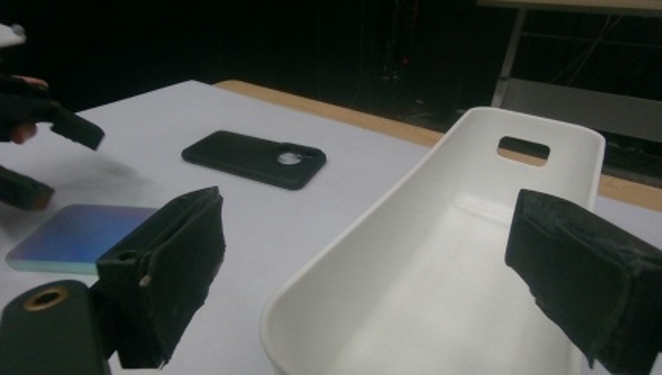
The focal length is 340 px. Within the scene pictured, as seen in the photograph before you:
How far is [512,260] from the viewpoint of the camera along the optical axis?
0.09 meters

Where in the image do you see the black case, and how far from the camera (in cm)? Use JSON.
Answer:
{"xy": [255, 158], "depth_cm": 39.2}

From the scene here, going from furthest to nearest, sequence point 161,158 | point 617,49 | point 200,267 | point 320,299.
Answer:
1. point 617,49
2. point 161,158
3. point 320,299
4. point 200,267

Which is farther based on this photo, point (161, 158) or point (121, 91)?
point (121, 91)

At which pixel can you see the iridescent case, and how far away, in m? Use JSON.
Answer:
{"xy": [74, 235], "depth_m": 0.290}

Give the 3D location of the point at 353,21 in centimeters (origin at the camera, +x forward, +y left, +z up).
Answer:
(142.6, -9.9, 69.7)

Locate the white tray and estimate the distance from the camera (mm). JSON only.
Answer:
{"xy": [436, 258], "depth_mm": 274}

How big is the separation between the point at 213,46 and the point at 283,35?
1.157 ft

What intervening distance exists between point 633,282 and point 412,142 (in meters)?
0.40

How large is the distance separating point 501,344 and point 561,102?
1.59 m

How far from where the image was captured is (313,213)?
32.5 centimetres

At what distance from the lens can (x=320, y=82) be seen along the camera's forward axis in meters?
1.66

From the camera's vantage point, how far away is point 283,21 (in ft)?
5.16

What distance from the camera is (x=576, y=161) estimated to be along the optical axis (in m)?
0.26

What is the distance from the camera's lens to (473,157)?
314 mm

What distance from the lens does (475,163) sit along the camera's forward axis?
317mm

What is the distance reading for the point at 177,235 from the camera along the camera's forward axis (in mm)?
72

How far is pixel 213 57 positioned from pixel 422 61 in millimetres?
1238

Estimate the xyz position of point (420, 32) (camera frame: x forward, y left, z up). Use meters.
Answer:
(1.946, -0.521, 0.889)

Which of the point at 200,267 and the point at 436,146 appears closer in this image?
the point at 200,267
